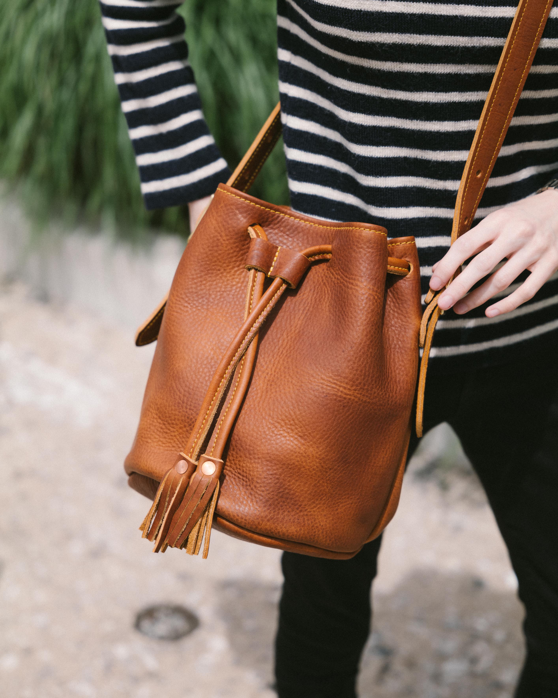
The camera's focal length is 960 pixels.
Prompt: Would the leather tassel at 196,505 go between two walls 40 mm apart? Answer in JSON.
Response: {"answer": true}

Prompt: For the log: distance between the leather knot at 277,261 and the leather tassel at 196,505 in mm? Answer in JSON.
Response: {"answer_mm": 185}

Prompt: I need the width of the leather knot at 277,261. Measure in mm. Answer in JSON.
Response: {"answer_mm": 24}

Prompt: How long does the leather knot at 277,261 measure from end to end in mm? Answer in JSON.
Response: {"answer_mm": 44}

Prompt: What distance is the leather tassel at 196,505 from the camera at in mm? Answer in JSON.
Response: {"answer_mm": 677}

